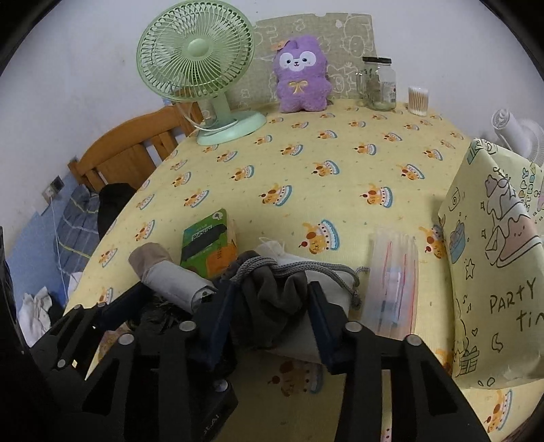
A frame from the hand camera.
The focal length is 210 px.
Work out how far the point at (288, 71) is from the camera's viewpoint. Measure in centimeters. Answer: 38.4 cm
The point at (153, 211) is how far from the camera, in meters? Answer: 0.288 m
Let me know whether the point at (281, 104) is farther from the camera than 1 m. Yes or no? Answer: no
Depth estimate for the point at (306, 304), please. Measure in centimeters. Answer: 11.8 cm
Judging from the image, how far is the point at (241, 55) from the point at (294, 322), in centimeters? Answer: 41.8 cm
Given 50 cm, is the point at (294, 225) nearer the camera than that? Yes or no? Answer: yes
